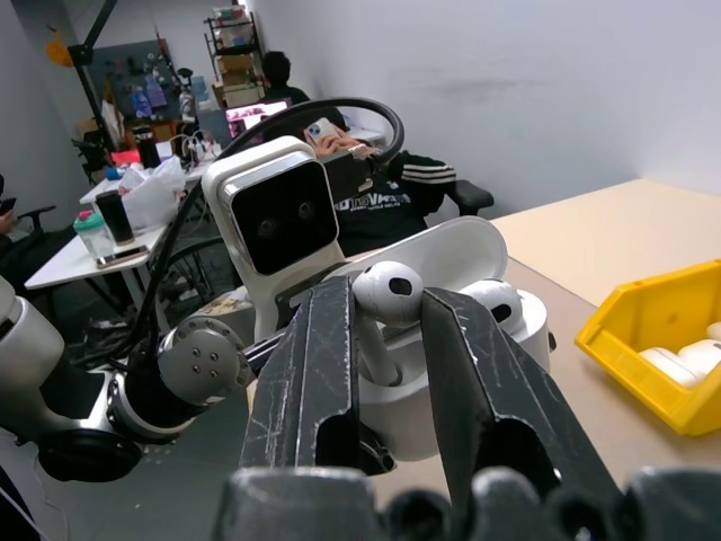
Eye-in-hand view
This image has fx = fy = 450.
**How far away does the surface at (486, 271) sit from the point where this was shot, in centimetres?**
About 12.7cm.

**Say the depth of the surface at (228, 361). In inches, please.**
About 10.4in.

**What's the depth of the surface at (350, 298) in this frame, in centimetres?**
About 8.4cm.

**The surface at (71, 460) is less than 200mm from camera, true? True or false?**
False.

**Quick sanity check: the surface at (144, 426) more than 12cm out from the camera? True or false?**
True.

